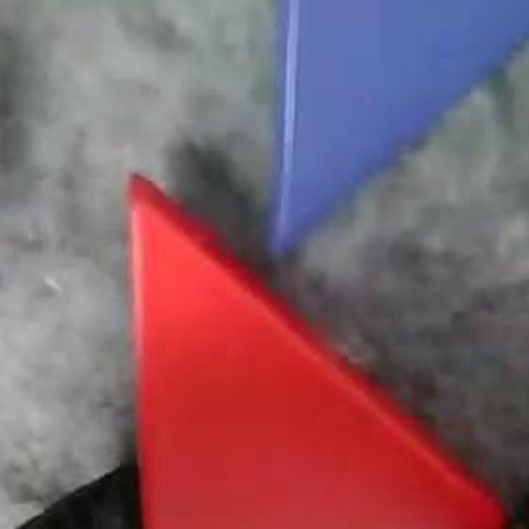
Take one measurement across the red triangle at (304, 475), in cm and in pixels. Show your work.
Real size ~ 3.8 cm
Endpoints: (141, 484), (459, 468)
Size in pixels = sqrt((459 - 141)**2 + (484 - 468)**2) = 318 px
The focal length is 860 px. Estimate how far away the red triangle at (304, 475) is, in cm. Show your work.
Depth = focal length * real size / size in pixels = 860 * 3.8 / 318 = 10.3 cm
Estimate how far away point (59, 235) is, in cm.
9.7
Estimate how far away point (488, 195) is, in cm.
8.9
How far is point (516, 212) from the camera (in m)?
0.089
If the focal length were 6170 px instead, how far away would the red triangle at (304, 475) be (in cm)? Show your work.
Depth = focal length * real size / size in pixels = 6170 * 3.8 / 318 = 73.7 cm
